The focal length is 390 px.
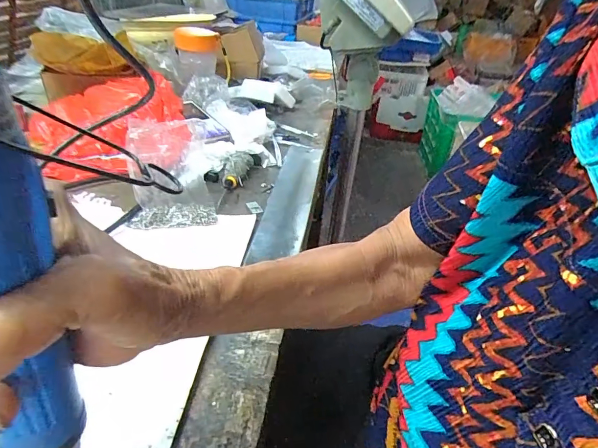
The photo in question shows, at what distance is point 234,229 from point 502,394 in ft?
1.069

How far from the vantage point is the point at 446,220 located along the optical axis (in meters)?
0.251

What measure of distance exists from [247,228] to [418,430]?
0.934 feet

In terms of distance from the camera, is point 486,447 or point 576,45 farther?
point 486,447

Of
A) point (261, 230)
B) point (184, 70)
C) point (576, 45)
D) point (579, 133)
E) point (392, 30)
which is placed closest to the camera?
point (579, 133)

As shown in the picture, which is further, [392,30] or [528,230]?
[392,30]

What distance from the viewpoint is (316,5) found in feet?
5.815

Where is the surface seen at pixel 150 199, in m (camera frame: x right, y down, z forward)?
(-0.170, -0.028, 0.446)

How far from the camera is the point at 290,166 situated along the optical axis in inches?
22.79

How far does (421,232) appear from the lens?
10.53 inches

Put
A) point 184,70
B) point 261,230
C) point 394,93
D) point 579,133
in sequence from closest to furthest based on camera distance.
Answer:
point 579,133
point 261,230
point 184,70
point 394,93

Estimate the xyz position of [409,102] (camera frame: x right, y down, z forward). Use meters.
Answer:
(0.757, -0.834, 2.672)

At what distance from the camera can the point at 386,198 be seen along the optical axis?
2.179 meters

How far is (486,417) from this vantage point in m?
0.205

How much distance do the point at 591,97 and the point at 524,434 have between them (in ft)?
0.527

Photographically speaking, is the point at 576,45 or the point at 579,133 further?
the point at 576,45

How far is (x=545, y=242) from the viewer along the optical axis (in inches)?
7.64

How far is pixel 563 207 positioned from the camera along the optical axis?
192 mm

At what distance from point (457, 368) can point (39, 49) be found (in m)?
0.842

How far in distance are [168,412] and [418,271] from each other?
0.200 metres

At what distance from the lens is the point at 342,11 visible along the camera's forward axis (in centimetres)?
64.2

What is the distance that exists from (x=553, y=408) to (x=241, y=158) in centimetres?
45.1

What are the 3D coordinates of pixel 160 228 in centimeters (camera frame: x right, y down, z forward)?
(-15.5, 0.5, 43.7)
